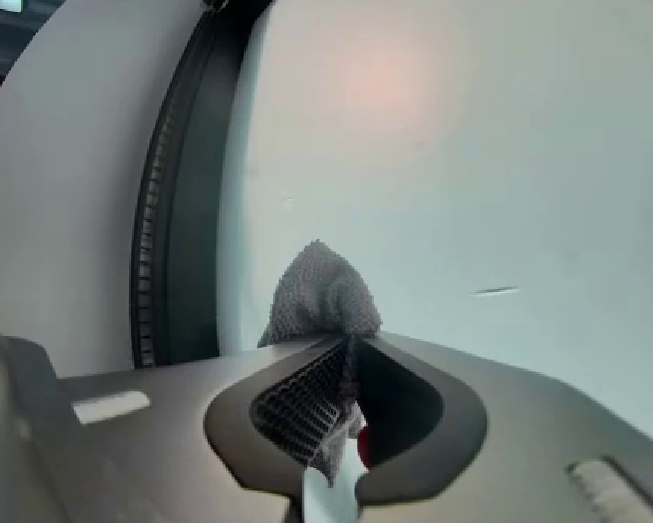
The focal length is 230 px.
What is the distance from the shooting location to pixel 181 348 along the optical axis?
23.7 cm

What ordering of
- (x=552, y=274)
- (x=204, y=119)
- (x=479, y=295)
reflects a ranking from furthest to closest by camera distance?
1. (x=204, y=119)
2. (x=479, y=295)
3. (x=552, y=274)

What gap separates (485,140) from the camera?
0.244 ft

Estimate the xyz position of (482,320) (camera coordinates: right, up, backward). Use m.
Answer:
(0.061, -0.026, -0.080)

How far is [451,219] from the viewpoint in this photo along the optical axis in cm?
8.8

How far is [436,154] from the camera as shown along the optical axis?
0.091m

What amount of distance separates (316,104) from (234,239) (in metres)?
0.157

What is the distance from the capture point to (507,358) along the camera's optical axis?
7.2cm

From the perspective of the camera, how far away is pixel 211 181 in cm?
27.4

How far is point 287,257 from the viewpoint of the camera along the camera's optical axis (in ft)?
0.561

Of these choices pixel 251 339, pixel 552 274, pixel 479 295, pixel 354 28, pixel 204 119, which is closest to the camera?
pixel 552 274

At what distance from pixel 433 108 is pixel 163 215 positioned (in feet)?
0.896

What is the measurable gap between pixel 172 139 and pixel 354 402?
315 millimetres

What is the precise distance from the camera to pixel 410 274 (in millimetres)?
103

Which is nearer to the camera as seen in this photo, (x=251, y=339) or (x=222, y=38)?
(x=251, y=339)

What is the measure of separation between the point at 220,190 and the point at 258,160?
0.097 m

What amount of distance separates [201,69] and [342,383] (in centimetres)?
40.6

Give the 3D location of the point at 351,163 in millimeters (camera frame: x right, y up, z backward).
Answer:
(14, 59, -128)

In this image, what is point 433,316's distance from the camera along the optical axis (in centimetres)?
9.5

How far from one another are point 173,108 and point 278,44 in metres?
0.157

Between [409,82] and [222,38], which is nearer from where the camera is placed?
[409,82]

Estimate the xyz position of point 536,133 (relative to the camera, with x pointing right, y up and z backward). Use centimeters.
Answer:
(8.2, 4.8, -5.8)
